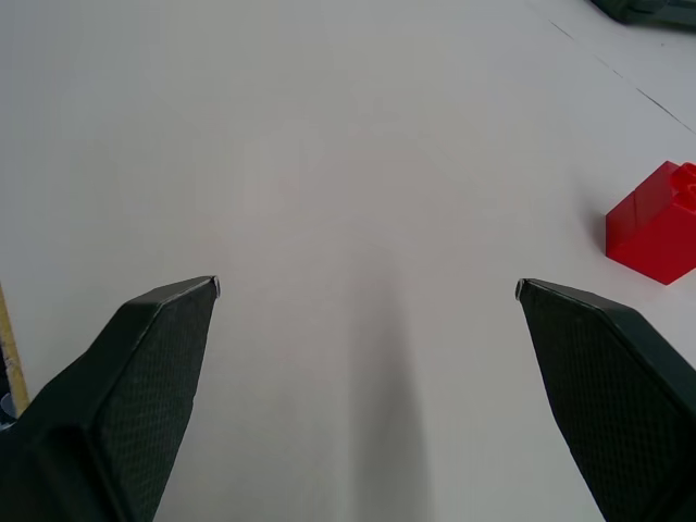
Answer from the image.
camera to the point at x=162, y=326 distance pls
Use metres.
0.071 m
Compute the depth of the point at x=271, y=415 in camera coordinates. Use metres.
0.125 m
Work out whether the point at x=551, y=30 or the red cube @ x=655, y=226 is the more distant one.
The point at x=551, y=30
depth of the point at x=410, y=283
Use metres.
0.167 m
